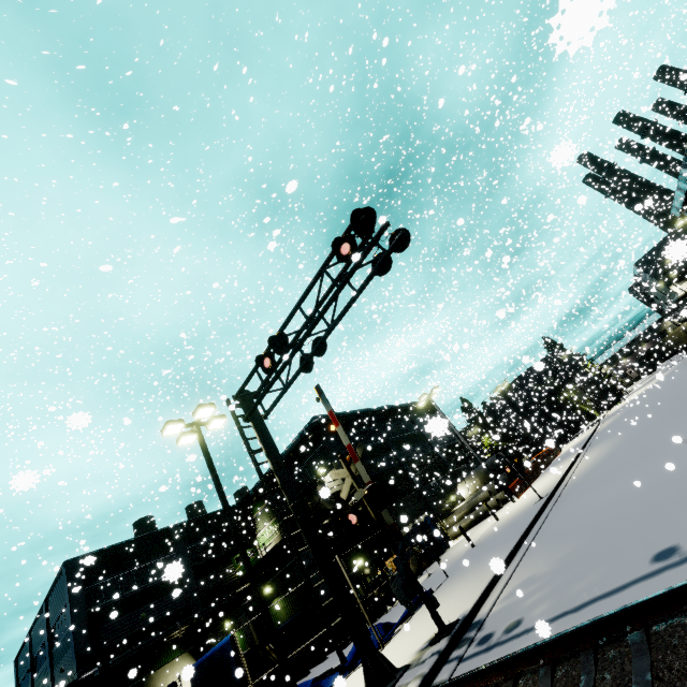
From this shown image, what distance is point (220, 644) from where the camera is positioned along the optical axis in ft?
41.7

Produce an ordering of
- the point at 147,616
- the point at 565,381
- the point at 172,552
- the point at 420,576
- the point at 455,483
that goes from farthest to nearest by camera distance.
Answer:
the point at 565,381
the point at 455,483
the point at 172,552
the point at 147,616
the point at 420,576

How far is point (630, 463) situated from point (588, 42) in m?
17.2

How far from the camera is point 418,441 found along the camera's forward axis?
41.0 meters

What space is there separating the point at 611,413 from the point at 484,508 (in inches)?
1194

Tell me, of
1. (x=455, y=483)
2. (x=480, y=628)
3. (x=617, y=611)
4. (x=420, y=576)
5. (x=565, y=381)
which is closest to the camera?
(x=617, y=611)

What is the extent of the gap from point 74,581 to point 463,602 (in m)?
31.7

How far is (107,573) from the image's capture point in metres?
28.5

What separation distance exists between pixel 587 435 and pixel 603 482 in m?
27.4

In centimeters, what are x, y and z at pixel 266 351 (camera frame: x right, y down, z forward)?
(-232, 24, 1037)

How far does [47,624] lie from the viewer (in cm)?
2984

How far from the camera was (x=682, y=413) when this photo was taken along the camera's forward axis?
15453 mm

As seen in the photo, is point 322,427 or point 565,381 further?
point 565,381

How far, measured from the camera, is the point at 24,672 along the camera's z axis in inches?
1385

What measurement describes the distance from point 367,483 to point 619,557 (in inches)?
233

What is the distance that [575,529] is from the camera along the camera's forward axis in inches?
408

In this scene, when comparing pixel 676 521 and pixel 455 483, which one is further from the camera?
pixel 455 483

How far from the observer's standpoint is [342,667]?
39.3 feet

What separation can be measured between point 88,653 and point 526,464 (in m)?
33.8

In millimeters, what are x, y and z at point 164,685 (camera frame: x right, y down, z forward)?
(-13390, 25614, 25734)

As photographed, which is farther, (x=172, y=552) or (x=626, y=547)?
(x=172, y=552)

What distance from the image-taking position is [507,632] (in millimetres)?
7117

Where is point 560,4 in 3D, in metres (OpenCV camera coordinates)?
(0.69, -1.07, 1.08)
